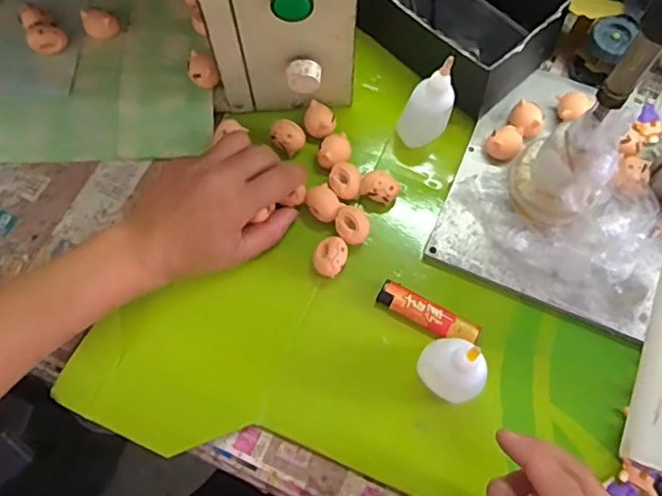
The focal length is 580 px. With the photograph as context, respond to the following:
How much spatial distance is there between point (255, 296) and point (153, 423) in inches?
4.47

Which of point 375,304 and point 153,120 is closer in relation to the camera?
point 375,304

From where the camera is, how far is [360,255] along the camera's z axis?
1.486 feet

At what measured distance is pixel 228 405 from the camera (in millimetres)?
426

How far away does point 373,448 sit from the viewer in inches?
16.35

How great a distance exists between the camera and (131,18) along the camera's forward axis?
0.520 m

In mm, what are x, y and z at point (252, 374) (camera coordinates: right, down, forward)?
(-58, 93, 433)

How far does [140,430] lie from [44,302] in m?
0.113

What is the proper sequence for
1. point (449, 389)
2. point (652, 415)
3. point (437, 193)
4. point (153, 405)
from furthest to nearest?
point (437, 193), point (153, 405), point (449, 389), point (652, 415)

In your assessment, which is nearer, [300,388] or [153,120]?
[300,388]

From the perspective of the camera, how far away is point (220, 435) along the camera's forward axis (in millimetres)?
420

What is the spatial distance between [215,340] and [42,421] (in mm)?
489

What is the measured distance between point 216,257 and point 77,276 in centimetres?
9.3

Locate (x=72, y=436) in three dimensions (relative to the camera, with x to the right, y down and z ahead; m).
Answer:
(-0.371, 0.270, 0.856)

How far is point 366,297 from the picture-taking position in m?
0.444

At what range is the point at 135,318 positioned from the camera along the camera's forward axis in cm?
43.7

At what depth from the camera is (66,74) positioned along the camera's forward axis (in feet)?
1.652

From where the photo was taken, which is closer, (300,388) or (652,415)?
(652,415)

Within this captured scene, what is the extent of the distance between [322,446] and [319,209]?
6.92 inches

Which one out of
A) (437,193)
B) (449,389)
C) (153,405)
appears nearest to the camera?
(449,389)

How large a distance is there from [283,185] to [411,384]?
173 millimetres

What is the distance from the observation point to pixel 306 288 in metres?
0.447

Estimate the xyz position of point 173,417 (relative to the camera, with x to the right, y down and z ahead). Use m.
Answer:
(-0.112, 0.121, 0.422)
